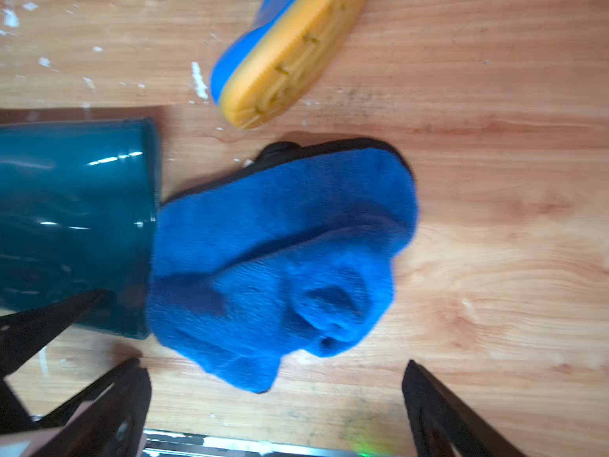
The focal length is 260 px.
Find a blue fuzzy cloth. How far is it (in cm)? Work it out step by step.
Location: (279, 243)
Edge pixels: (150, 326), (416, 203)
Size in the image = sqrt((416 - 150)^2 + (326 - 203)^2) = 293 px
Actual size ≈ 20.4 cm
Distance = focal length * actual size / size in the image = 260 * 20.4 / 293 = 18.1 cm
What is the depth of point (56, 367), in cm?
25.8
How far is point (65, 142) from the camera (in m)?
0.19
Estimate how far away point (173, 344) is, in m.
0.17
